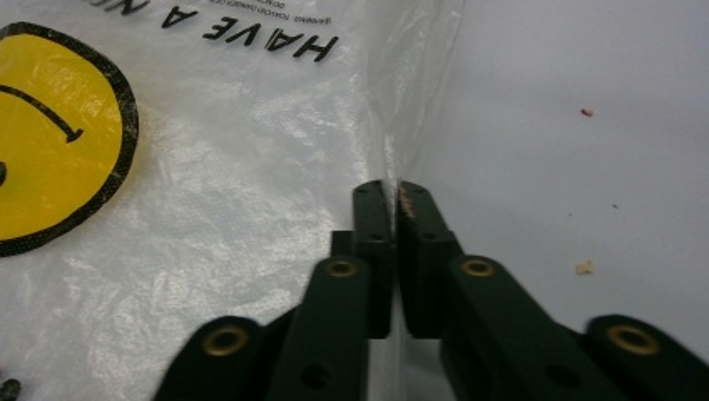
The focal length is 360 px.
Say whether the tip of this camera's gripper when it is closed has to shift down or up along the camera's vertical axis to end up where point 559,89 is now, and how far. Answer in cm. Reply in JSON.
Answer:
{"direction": "up", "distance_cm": 4.9}

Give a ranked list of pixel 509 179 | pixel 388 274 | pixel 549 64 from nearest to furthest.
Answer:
1. pixel 388 274
2. pixel 509 179
3. pixel 549 64

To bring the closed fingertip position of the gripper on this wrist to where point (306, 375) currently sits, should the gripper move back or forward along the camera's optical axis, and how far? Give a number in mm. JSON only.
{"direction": "back", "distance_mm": 61}

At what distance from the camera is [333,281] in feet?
0.233

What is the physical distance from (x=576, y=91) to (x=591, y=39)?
0.100 feet

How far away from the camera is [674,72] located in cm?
13.7

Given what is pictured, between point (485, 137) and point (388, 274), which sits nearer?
point (388, 274)

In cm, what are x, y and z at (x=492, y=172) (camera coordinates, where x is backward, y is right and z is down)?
(-12.5, 4.8, -0.9)

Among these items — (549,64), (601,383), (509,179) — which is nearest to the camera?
(601,383)

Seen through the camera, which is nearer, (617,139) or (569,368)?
(569,368)

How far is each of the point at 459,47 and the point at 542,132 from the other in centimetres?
5.0

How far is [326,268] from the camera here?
75 millimetres

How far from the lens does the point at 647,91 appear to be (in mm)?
134

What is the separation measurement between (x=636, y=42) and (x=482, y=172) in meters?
0.090

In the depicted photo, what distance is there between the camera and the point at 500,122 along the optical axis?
134 mm

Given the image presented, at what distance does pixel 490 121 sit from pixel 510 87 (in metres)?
0.018

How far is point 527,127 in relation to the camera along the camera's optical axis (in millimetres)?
132

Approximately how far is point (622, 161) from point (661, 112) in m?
0.027

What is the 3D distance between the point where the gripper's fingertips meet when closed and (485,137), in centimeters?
5.3

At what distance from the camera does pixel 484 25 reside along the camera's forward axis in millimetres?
157

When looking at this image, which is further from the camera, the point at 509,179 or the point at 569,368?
the point at 509,179

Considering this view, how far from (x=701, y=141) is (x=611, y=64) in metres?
0.042

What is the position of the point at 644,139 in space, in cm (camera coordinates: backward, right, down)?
(-12.6, 10.1, -2.1)

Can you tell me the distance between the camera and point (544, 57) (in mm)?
145

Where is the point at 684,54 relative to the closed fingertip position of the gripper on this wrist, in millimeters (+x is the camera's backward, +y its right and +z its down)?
(-28, 120, -63)

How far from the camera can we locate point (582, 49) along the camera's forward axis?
0.146m

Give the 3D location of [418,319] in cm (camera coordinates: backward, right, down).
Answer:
(-7.9, 1.4, 2.6)
